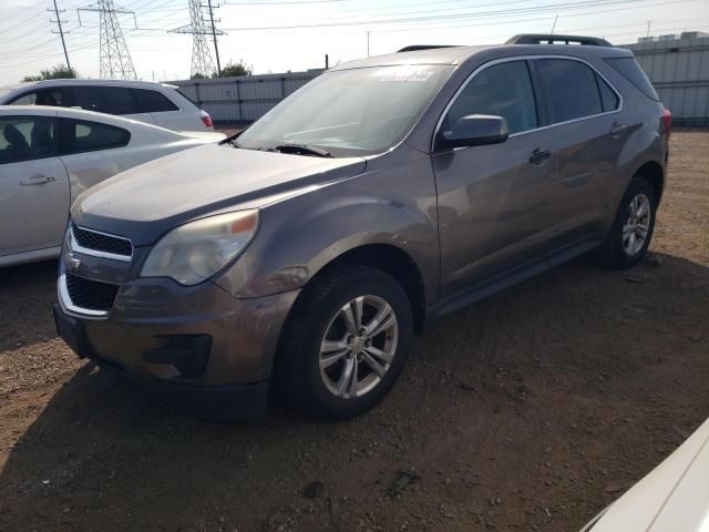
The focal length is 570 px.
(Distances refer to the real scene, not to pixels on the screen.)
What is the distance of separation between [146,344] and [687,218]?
631cm

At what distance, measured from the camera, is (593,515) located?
7.34 feet

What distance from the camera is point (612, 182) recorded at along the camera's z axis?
14.2ft

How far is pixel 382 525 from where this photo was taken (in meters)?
2.25

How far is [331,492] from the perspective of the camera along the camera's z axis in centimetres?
244

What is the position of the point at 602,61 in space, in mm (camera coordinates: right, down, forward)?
(1925, -1589, 4457)

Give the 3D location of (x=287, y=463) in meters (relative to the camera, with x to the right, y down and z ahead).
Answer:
(-0.31, 0.91, 2.62)

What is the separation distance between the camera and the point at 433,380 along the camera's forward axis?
329 cm

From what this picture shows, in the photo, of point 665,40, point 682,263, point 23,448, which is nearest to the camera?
point 23,448

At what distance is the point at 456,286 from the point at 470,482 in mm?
1177

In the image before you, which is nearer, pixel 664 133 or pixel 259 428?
pixel 259 428

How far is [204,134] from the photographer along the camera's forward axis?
20.2 ft

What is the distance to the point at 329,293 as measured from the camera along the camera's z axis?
2611 millimetres

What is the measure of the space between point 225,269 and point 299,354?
1.68 ft

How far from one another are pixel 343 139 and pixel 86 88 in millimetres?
5848

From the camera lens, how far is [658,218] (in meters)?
6.60

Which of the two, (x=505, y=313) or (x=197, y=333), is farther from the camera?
(x=505, y=313)

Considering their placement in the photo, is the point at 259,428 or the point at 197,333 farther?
the point at 259,428

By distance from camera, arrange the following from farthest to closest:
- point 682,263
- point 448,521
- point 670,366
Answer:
point 682,263, point 670,366, point 448,521

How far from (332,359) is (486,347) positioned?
1.32m

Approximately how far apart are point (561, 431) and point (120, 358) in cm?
208

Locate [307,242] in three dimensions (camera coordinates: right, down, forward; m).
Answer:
(-0.21, -0.10, 2.51)

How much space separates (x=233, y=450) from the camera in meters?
2.73
